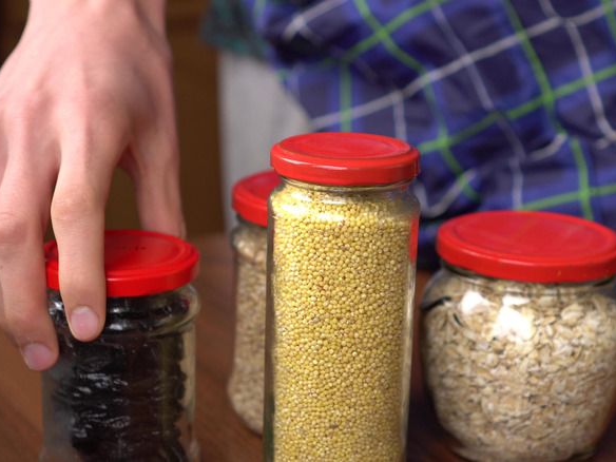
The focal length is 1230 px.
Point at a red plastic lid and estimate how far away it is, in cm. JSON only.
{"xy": [532, 247], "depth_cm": 56.8}
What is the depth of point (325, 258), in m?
0.51
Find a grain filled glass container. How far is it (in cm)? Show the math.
Pixel: (249, 296)
Edge pixels: (247, 425), (253, 174)
Span in pixels = √((253 − 247)² + (425 − 174)²) = 251 px
Physical span ≈ 12.1 cm
Depth = focal length × physical span / span in pixels = 1230 × 12.1 / 251 = 59.3 cm
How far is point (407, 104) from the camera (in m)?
0.74
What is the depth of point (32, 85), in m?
0.56
